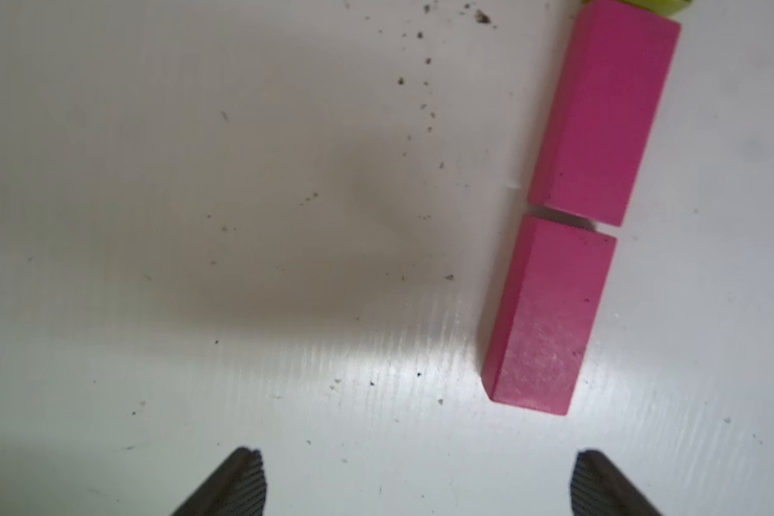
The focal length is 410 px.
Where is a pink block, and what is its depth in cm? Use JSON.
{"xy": [559, 266], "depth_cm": 13.4}
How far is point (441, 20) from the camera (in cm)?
13.1
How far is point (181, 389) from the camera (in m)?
0.145
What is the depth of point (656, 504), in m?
0.165
